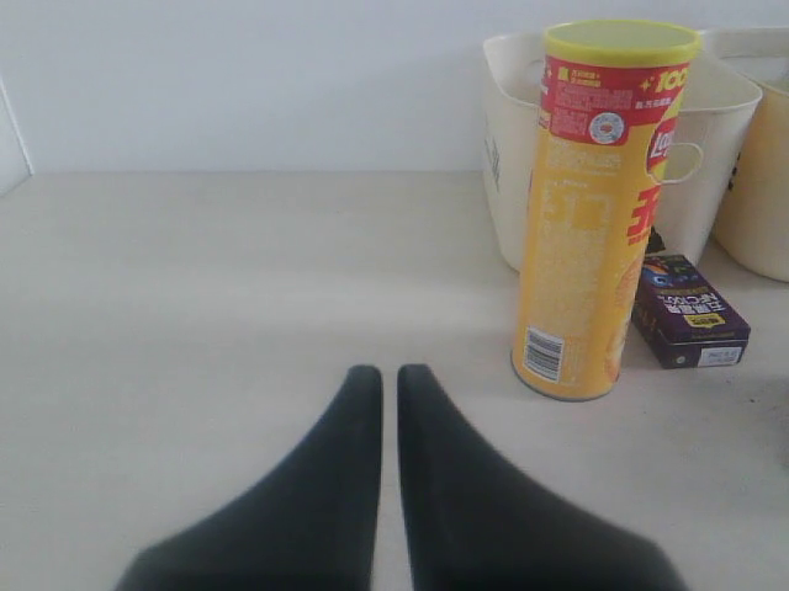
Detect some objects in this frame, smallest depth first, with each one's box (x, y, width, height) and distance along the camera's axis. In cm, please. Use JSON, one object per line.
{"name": "yellow chip canister", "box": [512, 21, 188, 379], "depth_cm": 27.5}
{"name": "dark purple box", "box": [632, 255, 119, 113], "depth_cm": 37.5}
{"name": "white plastic bin", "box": [483, 33, 279, 237], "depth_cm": 46.0}
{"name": "white plastic bin", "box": [703, 28, 86, 253], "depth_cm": 46.2}

